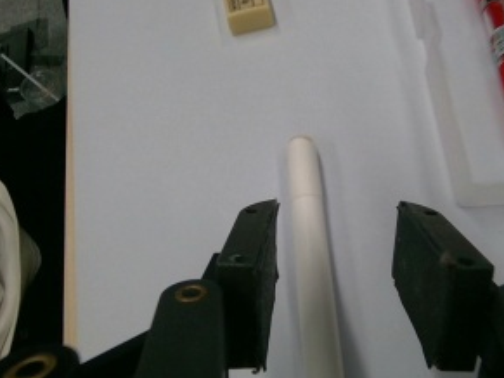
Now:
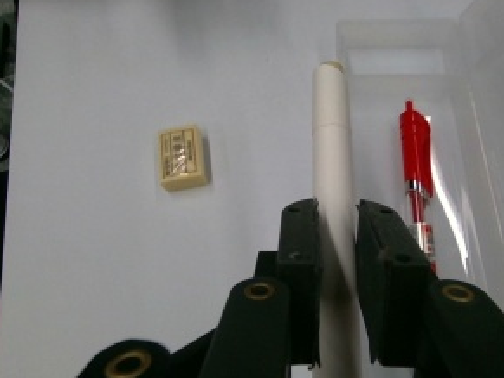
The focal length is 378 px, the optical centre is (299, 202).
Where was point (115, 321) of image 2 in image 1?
[191, 145]
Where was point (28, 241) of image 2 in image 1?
[96, 88]
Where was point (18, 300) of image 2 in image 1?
[90, 136]
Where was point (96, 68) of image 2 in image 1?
out of view
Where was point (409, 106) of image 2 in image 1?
out of view
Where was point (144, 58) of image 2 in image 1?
out of view
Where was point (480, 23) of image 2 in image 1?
out of view
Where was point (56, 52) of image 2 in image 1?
out of view
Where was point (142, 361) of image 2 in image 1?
on the gripper
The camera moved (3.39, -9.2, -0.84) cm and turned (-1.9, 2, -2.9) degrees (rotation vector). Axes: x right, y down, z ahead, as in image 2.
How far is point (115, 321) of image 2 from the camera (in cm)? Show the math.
Match in image 1: (191, 145)
Lens distortion: small
Corrected for the turn = (191, 145) rotated by (1.9, -2, 2.9) degrees = (179, 126)
Parallax in y = 126 - 321 = -195 px
Pixels from centre = 126 - 202 = -76 px
Depth = (focal length · move down - pixels from centre · move ahead) / parallax = (378 · (-9.2) - (-76) · (-0.84)) / (-195) = (-3477.6 - 63.84) / (-195) = -3541.44 / (-195) = 18.2 cm
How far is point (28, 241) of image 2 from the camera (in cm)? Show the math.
Match in image 1: (96, 88)
Lens distortion: small
Corrected for the turn = (96, 88) rotated by (1.9, -2, 2.9) degrees = (83, 61)
Parallax in y = 61 - 241 = -180 px
Pixels from centre = 61 - 202 = -141 px
Depth = (focal length · move down - pixels from centre · move ahead) / parallax = (378 · (-9.2) - (-141) · (-0.84)) / (-180) = (-3477.6 - 118.44) / (-180) = -3596.04 / (-180) = 20.0 cm
